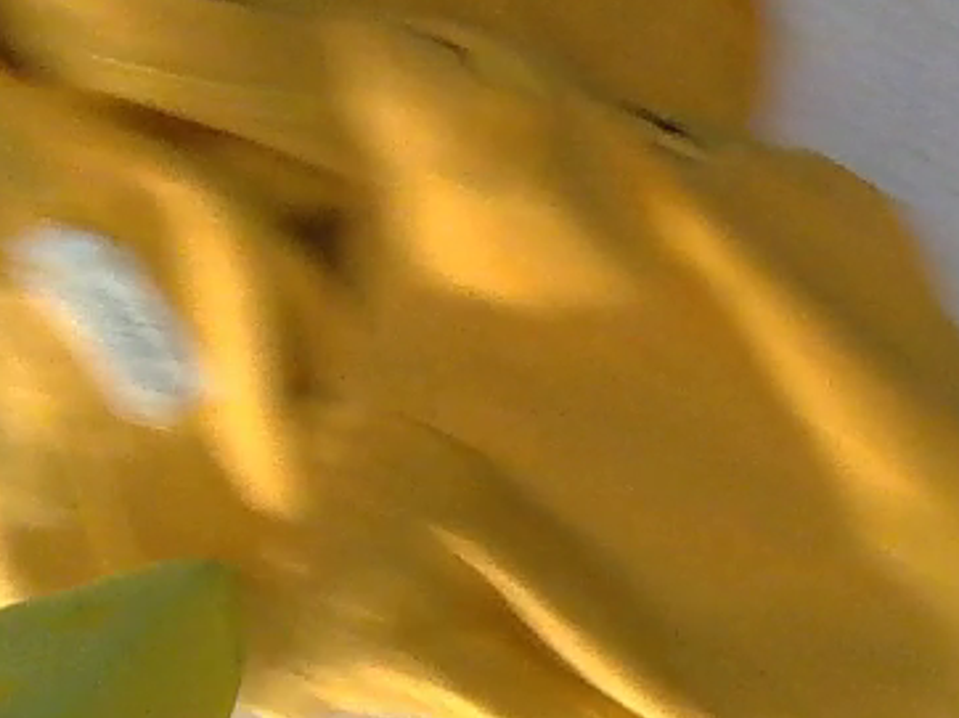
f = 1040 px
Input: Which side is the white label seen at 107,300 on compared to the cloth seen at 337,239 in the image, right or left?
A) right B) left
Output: B)
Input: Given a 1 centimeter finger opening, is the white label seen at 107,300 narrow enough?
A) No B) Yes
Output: A)
